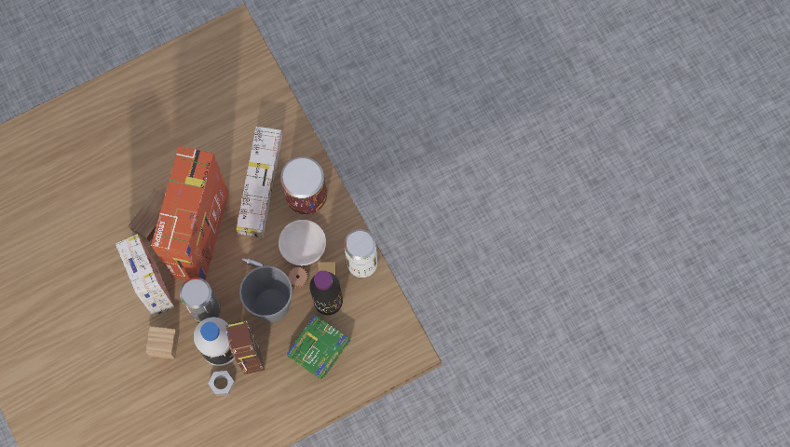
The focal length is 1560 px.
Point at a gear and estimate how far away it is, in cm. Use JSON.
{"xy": [300, 275], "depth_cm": 271.8}
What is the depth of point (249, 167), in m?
2.754
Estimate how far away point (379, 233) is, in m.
3.388
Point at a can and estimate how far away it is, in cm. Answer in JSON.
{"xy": [199, 299], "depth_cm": 258.9}
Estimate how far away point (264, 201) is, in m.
2.737
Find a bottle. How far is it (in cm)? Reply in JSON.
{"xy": [326, 292], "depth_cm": 259.1}
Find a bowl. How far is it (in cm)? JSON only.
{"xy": [302, 242], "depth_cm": 274.8}
